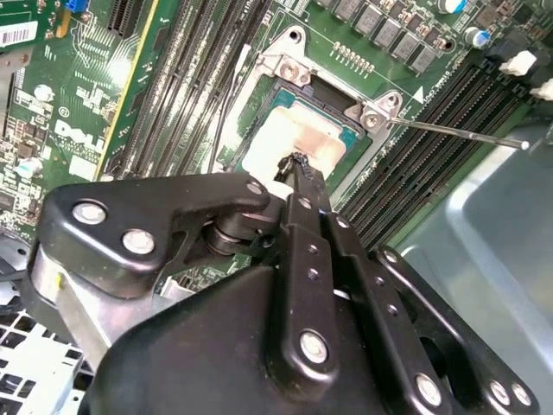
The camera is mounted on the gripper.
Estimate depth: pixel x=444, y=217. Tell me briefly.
Roughly 7.6 inches.

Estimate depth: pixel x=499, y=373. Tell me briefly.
Roughly 3.6 inches.

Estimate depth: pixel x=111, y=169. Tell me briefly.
Roughly 6.8 inches.

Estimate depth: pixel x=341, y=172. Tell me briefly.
Roughly 7.4 inches.

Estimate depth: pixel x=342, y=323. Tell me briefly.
Roughly 3.3 inches.

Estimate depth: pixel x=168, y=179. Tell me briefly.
Roughly 3.8 inches.

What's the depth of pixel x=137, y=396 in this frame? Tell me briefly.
1.9 inches, roughly.

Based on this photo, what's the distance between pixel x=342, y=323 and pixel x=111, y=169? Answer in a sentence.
I get 5.5 inches.

